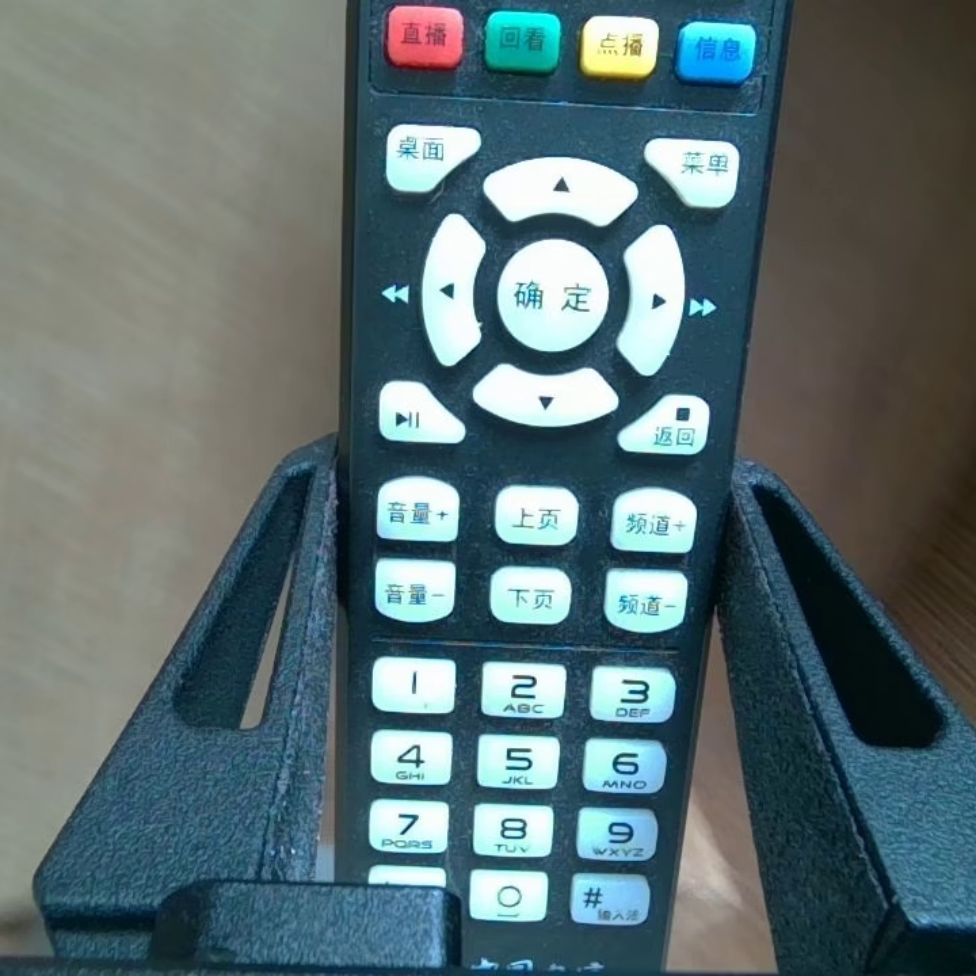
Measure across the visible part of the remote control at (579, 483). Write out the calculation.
Actual span: about 5.0 cm
Edges: (340, 478), (728, 487)
Span in pixels = sqrt((728 - 340)^2 + (487 - 478)^2) = 388 px
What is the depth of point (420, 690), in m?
0.12
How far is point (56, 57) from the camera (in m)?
0.15
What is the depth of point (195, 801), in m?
0.07
